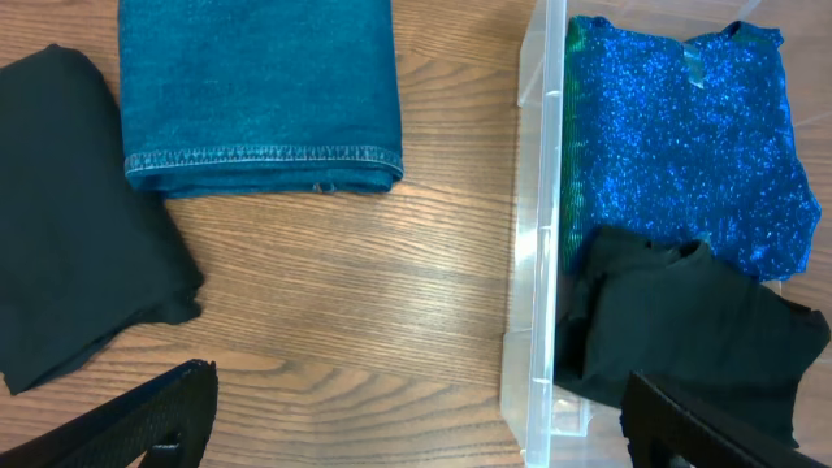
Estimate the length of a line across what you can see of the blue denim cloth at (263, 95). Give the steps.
Real size ≈ 20.5 cm
Opposite edges: (121, 99), (396, 92)
Size in the image = √((396 − 121)² + (99 − 92)²) = 275 px
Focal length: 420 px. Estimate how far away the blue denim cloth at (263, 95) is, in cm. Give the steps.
Depth = focal length × real size ÷ size in the image = 420 × 20.5 ÷ 275 = 31.3 cm
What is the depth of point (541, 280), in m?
0.228
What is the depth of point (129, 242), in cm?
30.2
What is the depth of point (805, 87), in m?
0.404
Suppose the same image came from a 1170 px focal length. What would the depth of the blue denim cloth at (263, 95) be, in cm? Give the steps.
Depth = focal length × real size ÷ size in the image = 1170 × 20.5 ÷ 275 = 87.2 cm
